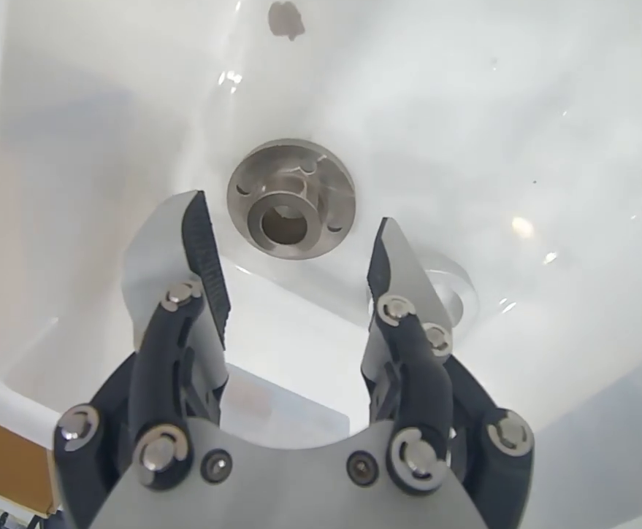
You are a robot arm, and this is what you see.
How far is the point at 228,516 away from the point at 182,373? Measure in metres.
~0.030 m
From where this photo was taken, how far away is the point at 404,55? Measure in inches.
I'd say 4.7 in.
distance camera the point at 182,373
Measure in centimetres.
Its depth is about 7.7 cm.
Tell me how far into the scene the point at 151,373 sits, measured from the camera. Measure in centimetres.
It's 7.3 cm away.
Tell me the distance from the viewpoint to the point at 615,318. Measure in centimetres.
I'd estimate 18.4 cm.
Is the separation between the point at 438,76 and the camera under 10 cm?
nope
